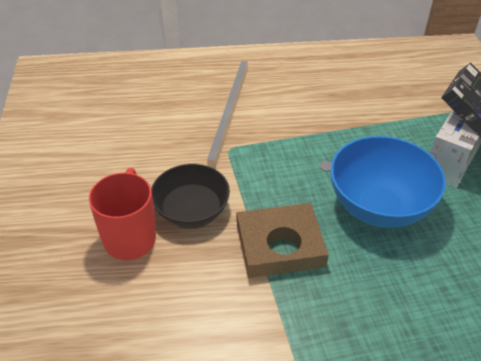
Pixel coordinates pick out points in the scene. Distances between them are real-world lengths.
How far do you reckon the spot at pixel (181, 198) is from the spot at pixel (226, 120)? 15.8 centimeters.
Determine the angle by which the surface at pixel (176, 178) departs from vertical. 25 degrees.
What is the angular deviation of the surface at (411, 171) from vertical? 32 degrees.
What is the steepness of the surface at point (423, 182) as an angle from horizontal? 58 degrees.
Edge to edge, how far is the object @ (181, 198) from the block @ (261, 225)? 1.6 centimeters.
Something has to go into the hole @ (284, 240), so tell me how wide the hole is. 4.2 centimeters.
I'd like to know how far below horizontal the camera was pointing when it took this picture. 46 degrees.
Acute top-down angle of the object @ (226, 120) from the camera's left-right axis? 79 degrees.
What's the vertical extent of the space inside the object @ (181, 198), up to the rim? 2.6 centimeters.
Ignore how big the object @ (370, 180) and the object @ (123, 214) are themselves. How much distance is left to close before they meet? 22.1 centimeters.
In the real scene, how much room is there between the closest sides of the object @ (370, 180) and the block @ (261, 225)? 3.2 centimeters.
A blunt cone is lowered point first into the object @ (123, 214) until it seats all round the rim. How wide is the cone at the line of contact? 6.7 centimeters.
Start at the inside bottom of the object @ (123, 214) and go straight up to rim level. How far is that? 7.4 centimeters.
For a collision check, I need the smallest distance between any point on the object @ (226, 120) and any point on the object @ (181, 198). 3.1 centimeters.
